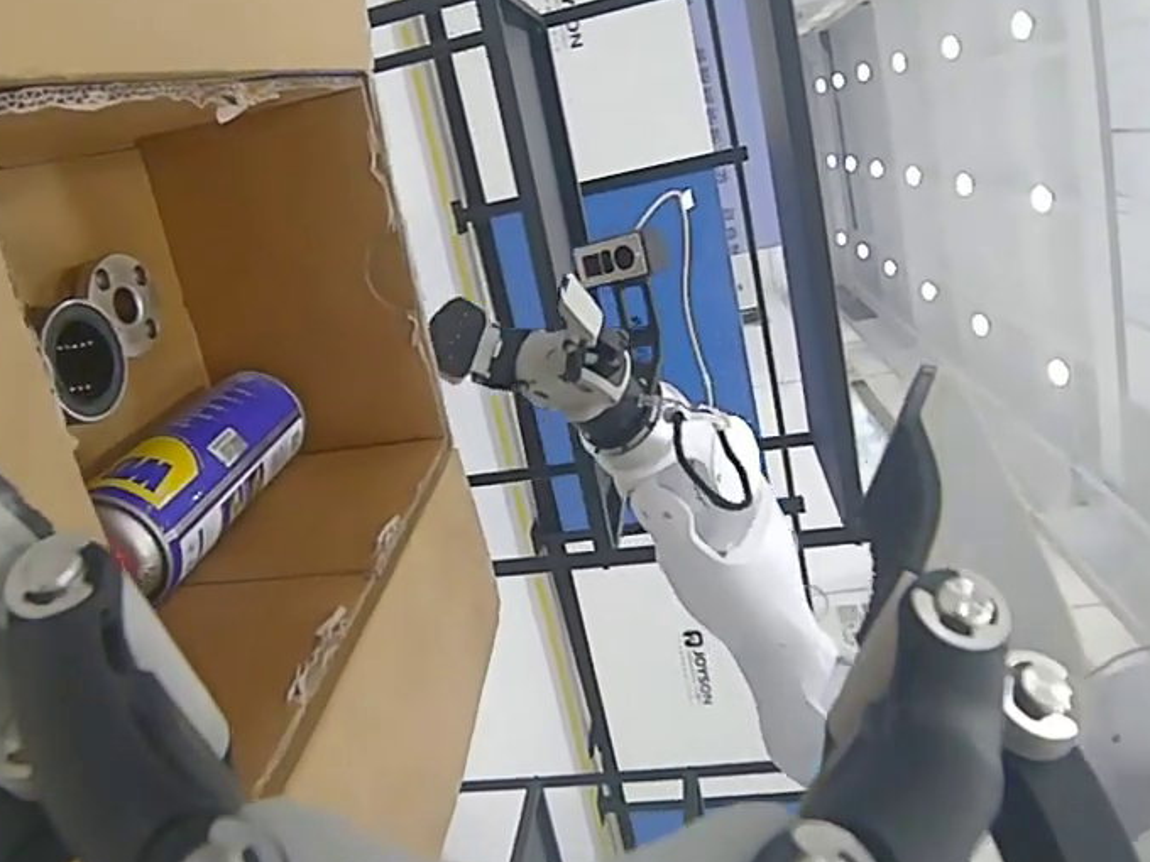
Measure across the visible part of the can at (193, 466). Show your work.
Physical span ≈ 6.0 cm
Endpoints: (156, 430), (239, 512)
Span in pixels = √((239 - 156)² + (512 - 430)²) = 117 px
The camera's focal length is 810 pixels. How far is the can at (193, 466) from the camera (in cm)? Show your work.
Depth = focal length × physical span / span in pixels = 810 × 6.0 / 117 = 41.5 cm
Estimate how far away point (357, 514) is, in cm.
44.2
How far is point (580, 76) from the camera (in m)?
3.071
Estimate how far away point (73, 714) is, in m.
0.067
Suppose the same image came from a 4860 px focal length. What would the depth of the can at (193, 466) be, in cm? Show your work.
Depth = focal length × physical span / span in pixels = 4860 × 6.0 / 117 = 249.2 cm
